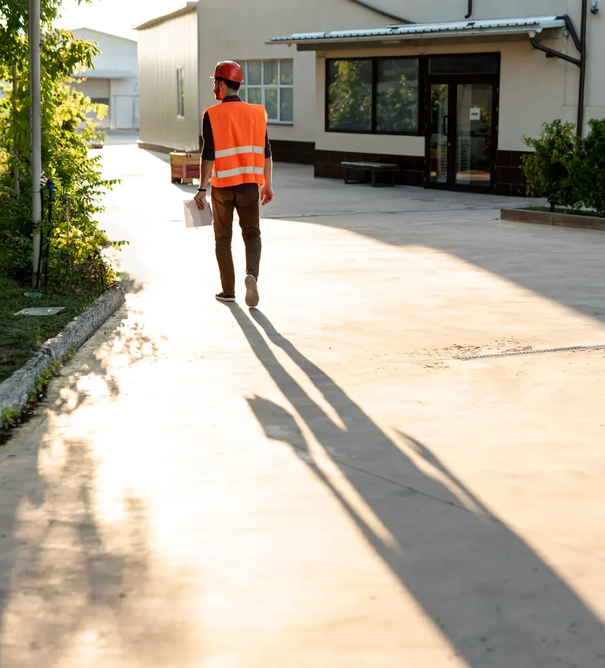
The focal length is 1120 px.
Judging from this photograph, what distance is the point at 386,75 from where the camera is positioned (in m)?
22.9

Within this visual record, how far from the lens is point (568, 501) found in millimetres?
4488

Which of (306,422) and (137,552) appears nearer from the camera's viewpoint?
(137,552)

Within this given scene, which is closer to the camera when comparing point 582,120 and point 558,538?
point 558,538

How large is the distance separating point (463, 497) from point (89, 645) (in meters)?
1.82

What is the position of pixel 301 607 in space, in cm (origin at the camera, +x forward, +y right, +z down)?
(351, 0, 86)

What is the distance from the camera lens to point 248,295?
8578 mm

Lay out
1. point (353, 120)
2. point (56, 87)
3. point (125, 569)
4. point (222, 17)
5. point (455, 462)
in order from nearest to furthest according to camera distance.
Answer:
point (125, 569) → point (455, 462) → point (56, 87) → point (353, 120) → point (222, 17)

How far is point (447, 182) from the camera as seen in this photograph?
21.6 meters

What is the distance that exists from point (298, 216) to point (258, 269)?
7.86 meters

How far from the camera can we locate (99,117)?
36.4ft

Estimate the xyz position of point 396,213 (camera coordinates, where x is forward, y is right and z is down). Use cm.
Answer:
(1700, 143, -183)

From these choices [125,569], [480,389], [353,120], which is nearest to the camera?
[125,569]

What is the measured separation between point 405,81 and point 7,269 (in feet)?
46.6

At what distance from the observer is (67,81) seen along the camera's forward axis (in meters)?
11.7

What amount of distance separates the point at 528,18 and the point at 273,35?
13899 mm

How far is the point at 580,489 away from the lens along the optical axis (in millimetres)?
4625

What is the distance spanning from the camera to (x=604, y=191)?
14859 millimetres

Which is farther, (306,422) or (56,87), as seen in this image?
(56,87)

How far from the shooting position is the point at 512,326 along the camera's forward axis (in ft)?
26.3

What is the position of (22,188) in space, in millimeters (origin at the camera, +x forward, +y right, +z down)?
(11180, -2793, -1450)

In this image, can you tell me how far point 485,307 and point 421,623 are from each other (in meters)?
5.57

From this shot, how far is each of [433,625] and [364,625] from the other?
21 cm
